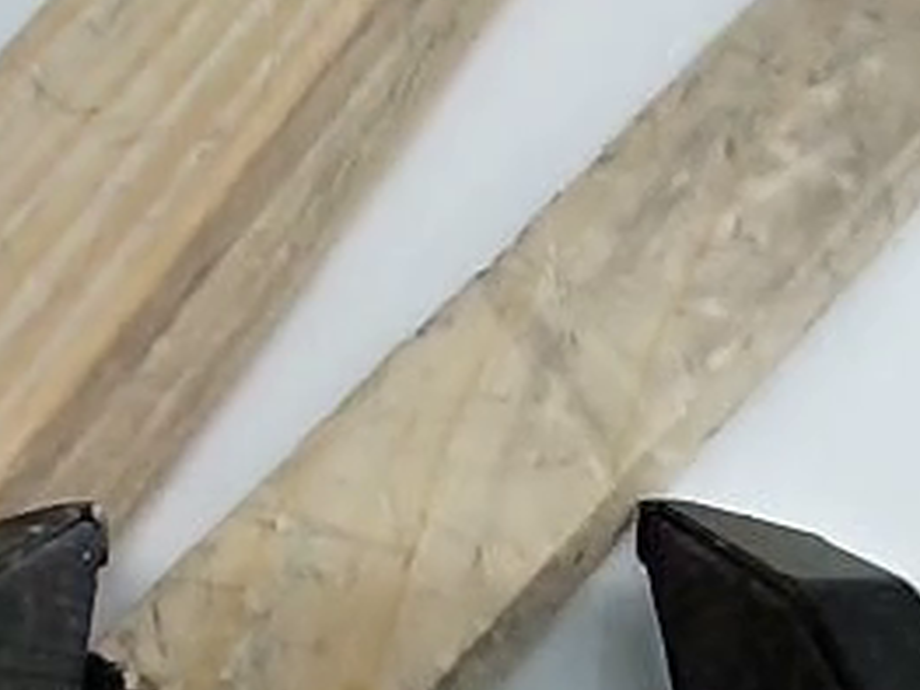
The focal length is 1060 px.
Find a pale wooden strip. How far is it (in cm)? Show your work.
Pixel: (407, 551)
Endpoints: (363, 384), (576, 582)
Apparent size = sqrt((576 - 363)**2 + (582 - 384)**2) = 291 px
True size ~ 2.9 cm
Distance = focal length * true size / apparent size = 1060 * 2.9 / 291 = 10.6 cm
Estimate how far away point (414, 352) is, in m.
0.109
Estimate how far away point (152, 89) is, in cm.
12.6
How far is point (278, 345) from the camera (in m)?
0.129
